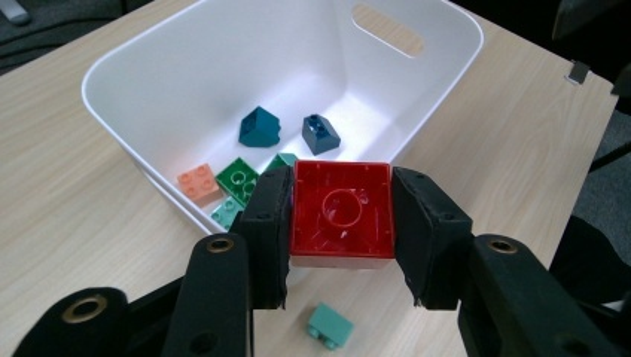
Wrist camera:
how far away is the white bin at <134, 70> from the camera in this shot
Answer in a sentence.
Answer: The depth of the white bin at <134, 70> is 8.8 in.
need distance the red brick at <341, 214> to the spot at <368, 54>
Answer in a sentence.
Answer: The direct distance between the red brick at <341, 214> and the spot at <368, 54> works out to 11.5 in.
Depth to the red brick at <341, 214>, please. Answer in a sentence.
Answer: Looking through the camera, the red brick at <341, 214> is about 3.8 in away.
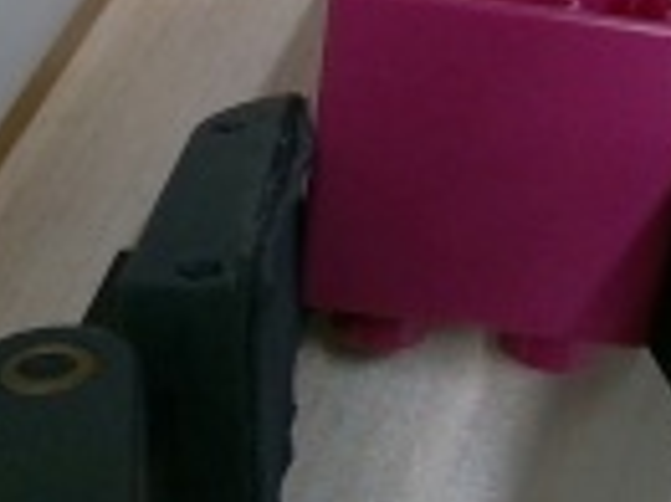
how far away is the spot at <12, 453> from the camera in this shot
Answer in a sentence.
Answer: The depth of the spot at <12, 453> is 2.4 in.
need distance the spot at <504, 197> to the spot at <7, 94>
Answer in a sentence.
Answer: The direct distance between the spot at <504, 197> and the spot at <7, 94> works out to 1.9 in.
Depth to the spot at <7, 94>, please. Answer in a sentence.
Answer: Looking through the camera, the spot at <7, 94> is about 4.0 in away.
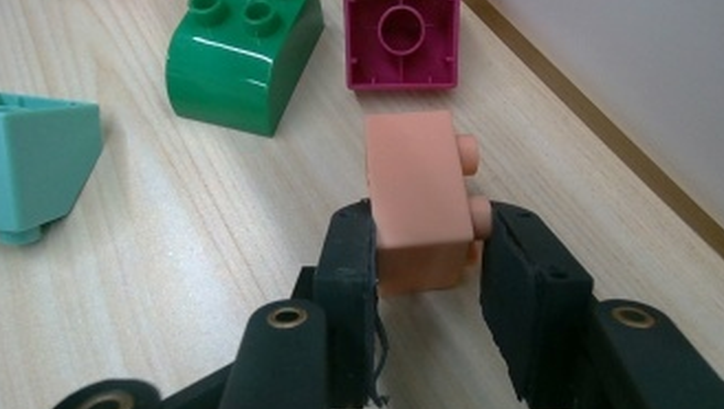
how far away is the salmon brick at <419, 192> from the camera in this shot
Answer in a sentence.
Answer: The depth of the salmon brick at <419, 192> is 3.4 in.
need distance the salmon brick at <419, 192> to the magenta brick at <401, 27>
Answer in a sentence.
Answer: The direct distance between the salmon brick at <419, 192> and the magenta brick at <401, 27> works out to 2.8 in.
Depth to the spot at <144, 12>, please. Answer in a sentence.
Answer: Looking through the camera, the spot at <144, 12> is about 6.7 in away.
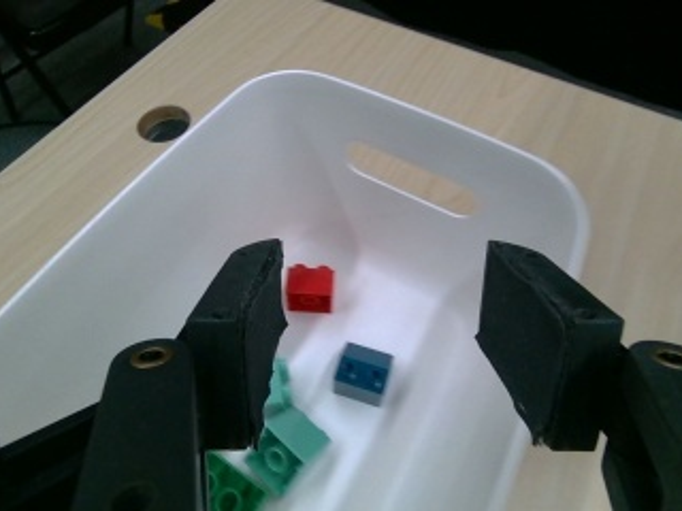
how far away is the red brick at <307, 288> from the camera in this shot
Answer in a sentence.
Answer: The depth of the red brick at <307, 288> is 12.3 in.
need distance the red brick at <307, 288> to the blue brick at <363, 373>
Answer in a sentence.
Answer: The direct distance between the red brick at <307, 288> and the blue brick at <363, 373> works out to 2.8 in.
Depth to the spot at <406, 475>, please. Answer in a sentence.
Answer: Looking through the camera, the spot at <406, 475> is about 10.7 in away.
